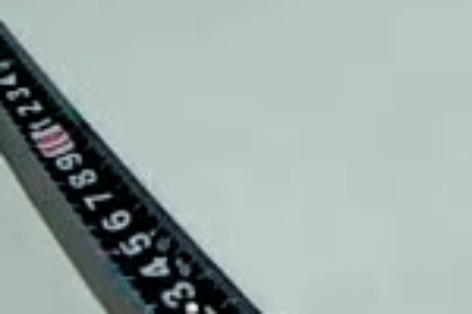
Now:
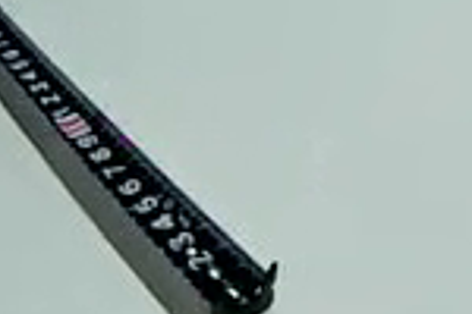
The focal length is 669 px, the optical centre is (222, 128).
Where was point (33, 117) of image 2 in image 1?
[7, 130]
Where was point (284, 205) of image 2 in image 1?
[317, 238]
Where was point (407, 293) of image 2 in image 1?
out of view
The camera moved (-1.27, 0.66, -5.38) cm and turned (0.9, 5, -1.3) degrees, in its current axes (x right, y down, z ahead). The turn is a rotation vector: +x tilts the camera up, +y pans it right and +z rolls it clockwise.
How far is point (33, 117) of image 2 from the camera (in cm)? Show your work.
Same point in image 1: (7, 130)
Lens distortion: too large to triangulate
Depth ≈ 25.8 cm
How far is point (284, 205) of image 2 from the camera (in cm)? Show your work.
Same point in image 1: (317, 238)
Lens distortion: small
Without the rotation = (317, 238) rotated by (-0.9, -5, 1.3) degrees = (256, 249)
Parallax in y = 249 − 205 = 44 px
Pixels from centre = 249 − 128 = 121 px
Depth = (focal length × move down − pixels from centre × move ahead) ÷ parallax = (669 × 0.66 − 121 × (-5.38)) ÷ 44 = (441.54 − (-650.98)) ÷ 44 = 1092.52 ÷ 44 = 24.8 cm
